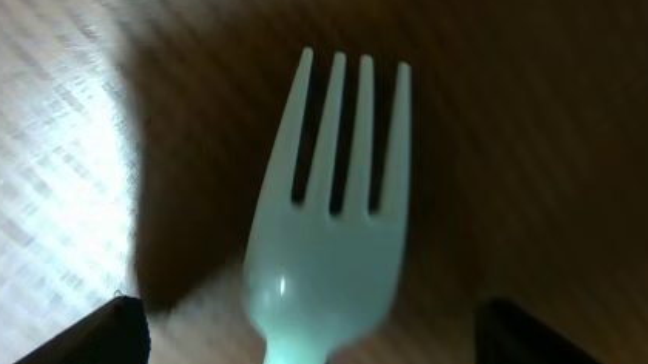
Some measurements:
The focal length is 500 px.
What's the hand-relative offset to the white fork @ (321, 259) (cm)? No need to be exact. 0 to the right, 2 up, 0 back
